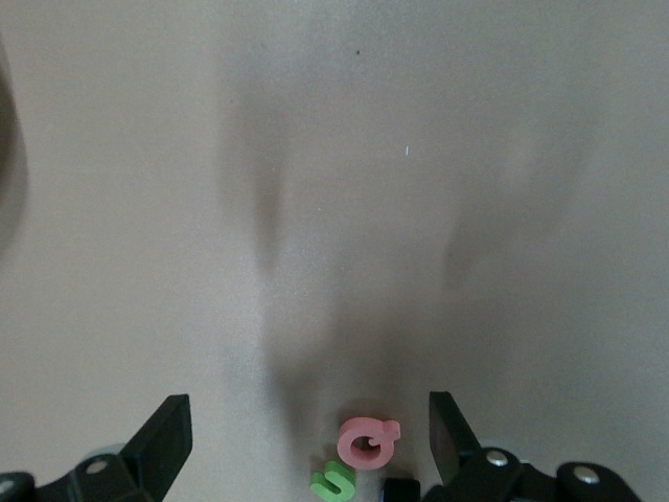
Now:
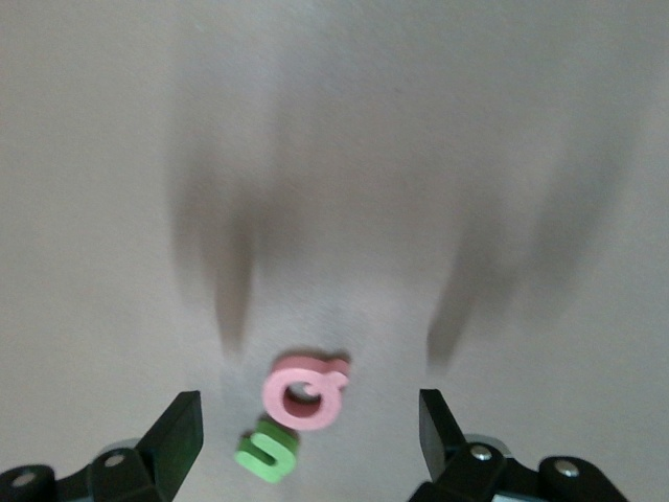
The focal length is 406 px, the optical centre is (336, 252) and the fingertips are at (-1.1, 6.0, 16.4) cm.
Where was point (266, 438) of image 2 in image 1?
[335, 474]
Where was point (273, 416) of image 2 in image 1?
[342, 459]
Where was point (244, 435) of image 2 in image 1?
[319, 472]
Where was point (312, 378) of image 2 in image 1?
[373, 433]
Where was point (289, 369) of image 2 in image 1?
[355, 426]
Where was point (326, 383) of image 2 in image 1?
[384, 437]
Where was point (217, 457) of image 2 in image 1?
[294, 486]
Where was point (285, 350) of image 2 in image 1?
[352, 410]
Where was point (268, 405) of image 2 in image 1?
[339, 451]
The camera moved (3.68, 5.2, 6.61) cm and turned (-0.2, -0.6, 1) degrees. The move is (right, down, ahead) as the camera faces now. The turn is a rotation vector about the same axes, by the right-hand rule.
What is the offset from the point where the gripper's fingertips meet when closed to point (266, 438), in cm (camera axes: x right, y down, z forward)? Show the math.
Same point in image 1: (335, 474)
Lens distortion: small
With the camera's turn undone = (335, 474) rotated by (0.2, 0.6, -1) degrees = (343, 472)
Parallax in x = 343 − 266 = 77 px
Pixels from centre = 343 − 336 = 7 px
Depth = (focal length × move right − pixels from centre × move ahead) ÷ parallax = (406 × 3.68 − 7 × 6.61) ÷ 77 = (1494.08 − 46.27) ÷ 77 = 1447.81 ÷ 77 = 18.8 cm
Right of the camera = (x − centre x) × depth ÷ focal length = (266 − 336) × 18.8 ÷ 406 = -3.2 cm
Down from the camera = (y − centre y) × depth ÷ focal length = (438 − 252) × 18.8 ÷ 406 = 8.6 cm
Offset = (right, down, depth) − fingertips = (-3.2, 8.6, 18.8) − (-1.1, 6.0, 16.4) = (-2.1, 2.6, 2.4) cm
Between the fingers? no
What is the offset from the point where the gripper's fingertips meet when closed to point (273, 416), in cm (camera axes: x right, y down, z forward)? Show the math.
Same point in image 1: (342, 459)
Lens distortion: small
With the camera's turn undone = (342, 459) rotated by (0.2, 0.6, -1) degrees = (350, 457)
Parallax in x = 350 − 273 = 77 px
Pixels from centre = 350 − 336 = 14 px
Depth = (focal length × move right − pixels from centre × move ahead) ÷ parallax = (406 × 3.68 − 14 × 6.61) ÷ 77 = (1494.08 − 92.54) ÷ 77 = 1401.54 ÷ 77 = 18.2 cm
Right of the camera = (x − centre x) × depth ÷ focal length = (273 − 336) × 18.2 ÷ 406 = -2.8 cm
Down from the camera = (y − centre y) × depth ÷ focal length = (416 − 252) × 18.2 ÷ 406 = 7.4 cm
Offset = (right, down, depth) − fingertips = (-2.8, 7.4, 18.2) − (-1.1, 6.0, 16.4) = (-1.7, 1.4, 1.8) cm
Between the fingers? no
